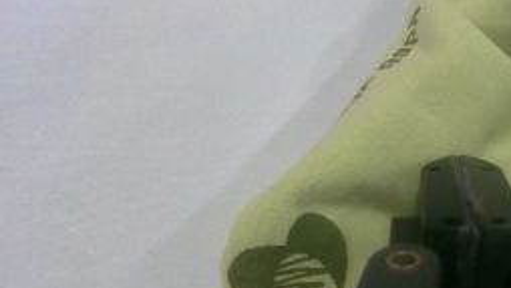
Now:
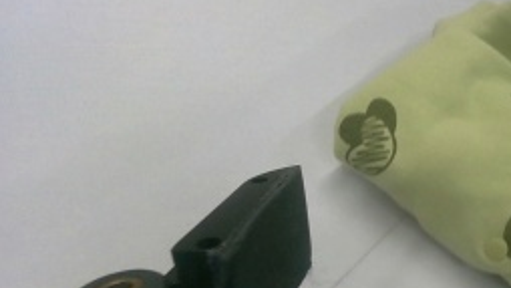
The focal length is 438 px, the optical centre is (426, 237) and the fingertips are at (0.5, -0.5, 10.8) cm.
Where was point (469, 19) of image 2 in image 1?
[479, 0]
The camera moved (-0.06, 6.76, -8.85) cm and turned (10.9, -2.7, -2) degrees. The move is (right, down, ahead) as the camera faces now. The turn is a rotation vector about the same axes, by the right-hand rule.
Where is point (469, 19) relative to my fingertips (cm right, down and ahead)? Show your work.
Match in image 1: (479, 0)
Lens distortion: small
Without the rotation = (479, 0) rotated by (-10.9, 2.7, 2) degrees = (501, 100)
Disparity in y = 100 − 19 = 81 px
Pixels from centre = 100 − 237 = -137 px
Depth = (focal length × move down − pixels from centre × move ahead) ÷ disparity = (438 × 6.76 − (-137) × (-8.85)) ÷ 81 = (2960.88 − 1212.45) ÷ 81 = 1748.43 ÷ 81 = 21.6 cm
Right of the camera ≈ 2.2 cm
Down from the camera ≈ -10.9 cm
From the fingertips = (right, down, depth) − fingertips = (2.2, -10.9, 21.6) − (0.5, -0.5, 10.8) = (1.7, -10.4, 10.8) cm
Would closing now pinch that exact spot? no
